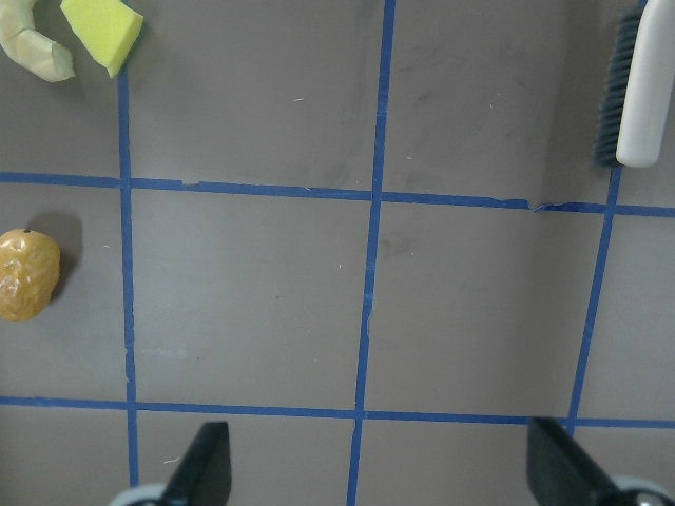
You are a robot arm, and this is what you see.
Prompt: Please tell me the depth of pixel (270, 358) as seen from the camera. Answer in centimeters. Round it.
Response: 52

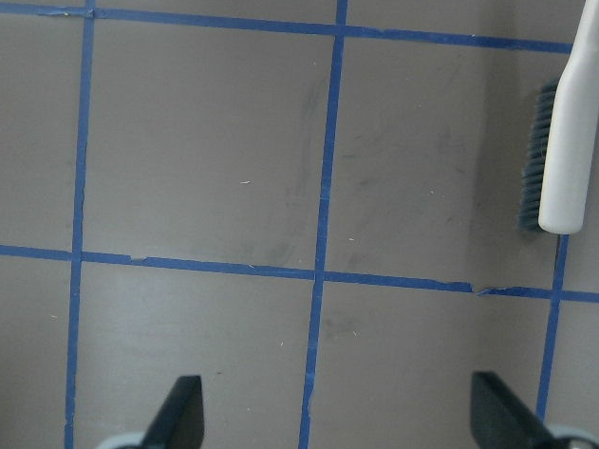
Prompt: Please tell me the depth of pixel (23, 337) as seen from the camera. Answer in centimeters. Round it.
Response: 45

